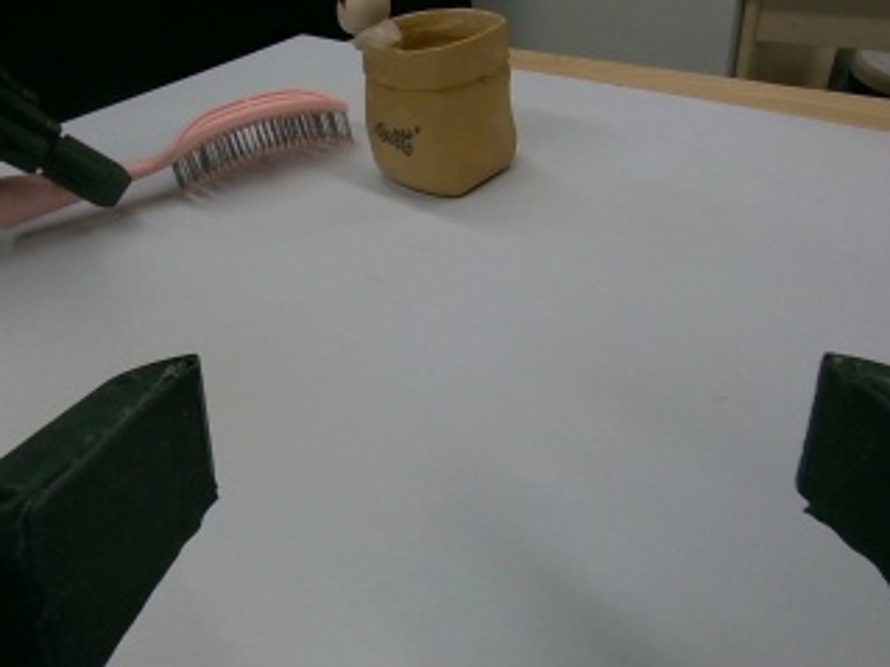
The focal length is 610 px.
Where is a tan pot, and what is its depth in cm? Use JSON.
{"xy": [439, 76], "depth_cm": 28.5}
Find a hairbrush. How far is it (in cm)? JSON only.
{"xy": [285, 118], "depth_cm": 39.6}
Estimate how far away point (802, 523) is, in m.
0.162
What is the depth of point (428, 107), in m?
0.295
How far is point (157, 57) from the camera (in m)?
1.232
